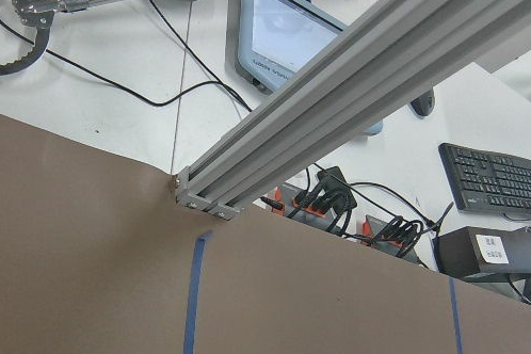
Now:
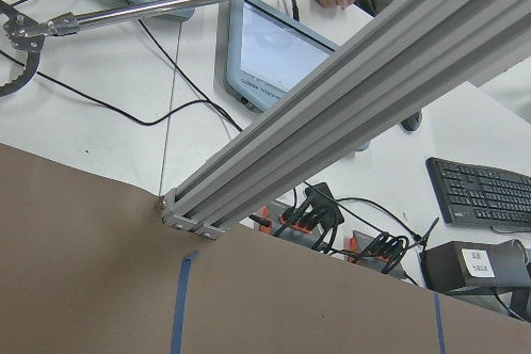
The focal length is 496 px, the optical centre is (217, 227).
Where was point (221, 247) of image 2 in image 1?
[235, 228]
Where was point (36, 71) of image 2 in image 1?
[46, 49]
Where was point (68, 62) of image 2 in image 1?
[78, 40]
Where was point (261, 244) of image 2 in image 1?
[276, 226]
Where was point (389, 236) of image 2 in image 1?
[403, 220]
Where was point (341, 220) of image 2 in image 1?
[354, 204]
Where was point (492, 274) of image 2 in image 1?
[506, 260]
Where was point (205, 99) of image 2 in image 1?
[216, 80]
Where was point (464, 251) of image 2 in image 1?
[478, 237]
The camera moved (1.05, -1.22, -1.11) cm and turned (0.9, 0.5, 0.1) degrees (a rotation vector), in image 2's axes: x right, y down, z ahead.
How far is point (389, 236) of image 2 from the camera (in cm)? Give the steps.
In image 1: (403, 220)
Lens distortion: small
Corrected for the turn = (403, 220) rotated by (-0.9, -0.5, -0.1) degrees = (398, 227)
Parallax in x = 398 - 389 = 9 px, too small to triangulate
Depth by eye: about 75.1 cm
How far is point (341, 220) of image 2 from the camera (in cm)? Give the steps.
In image 1: (354, 204)
Lens distortion: small
Corrected for the turn = (354, 204) rotated by (-0.9, -0.5, -0.1) degrees = (349, 212)
Parallax in x = 349 - 341 = 8 px, too small to triangulate
Depth by eye: about 78.8 cm
